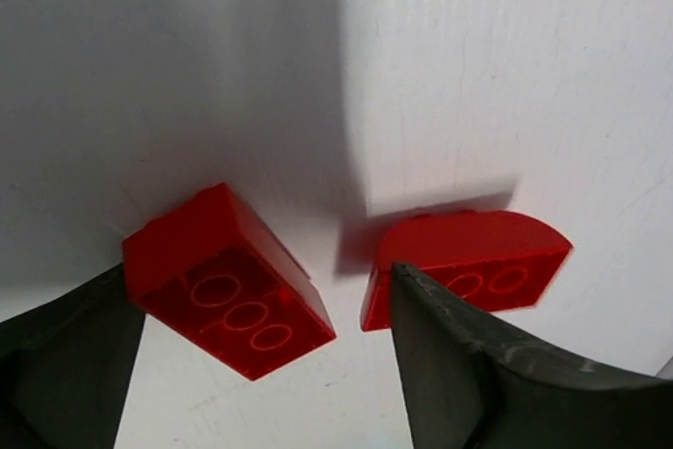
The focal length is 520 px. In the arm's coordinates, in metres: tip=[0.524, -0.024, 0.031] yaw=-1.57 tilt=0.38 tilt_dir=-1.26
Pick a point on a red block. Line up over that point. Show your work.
Red block: at (228, 281)
Spot straight below the gripper: (265, 271)
Error right in the image ≈ -0.013 m
Error up in the image ≈ 0.013 m
Image right, in the arm's axes = (cos(yaw), sin(yaw)) = (cos(-1.57), sin(-1.57)) = (0.001, -1.000)
Image up, in the arm's axes = (-sin(yaw), cos(yaw)) = (1.000, 0.001)
Move = error right · image right + error up · image up = -0.013 · (0.001, -1.000) + 0.013 · (1.000, 0.001) = (0.013, 0.013) m
Goal = tip + move = (0.524, -0.024) + (0.013, 0.013) = (0.537, -0.011) m
Distance to move = √(0.013² + 0.013²) = 0.018 m
Lined up before moving (within 0.02 m)? 0.018 < 0.02, so yes
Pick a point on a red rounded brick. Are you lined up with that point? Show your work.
Red rounded brick: at (467, 261)
Spot straight below the gripper: (265, 271)
Error right in the image ≈ 0.058 m
Error up in the image ≈ -0.001 m
Image right, in the arm's axes = (cos(yaw), sin(yaw)) = (cos(-1.57), sin(-1.57)) = (0.001, -1.000)
Image up, in the arm's axes = (-sin(yaw), cos(yaw)) = (1.000, 0.001)
Move = error right · image right + error up · image up = 0.058 · (0.001, -1.000) + (-0.001) · (1.000, 0.001) = (-0.001, -0.058) m
Goal = tip + move = (0.524, -0.024) + (-0.001, -0.058) = (0.523, -0.082) m
Distance to move = √((-0.001)² + (-0.058)²) = 0.058 m
Lined up (within 0.02 m)? 0.058 ≥ 0.02, so no
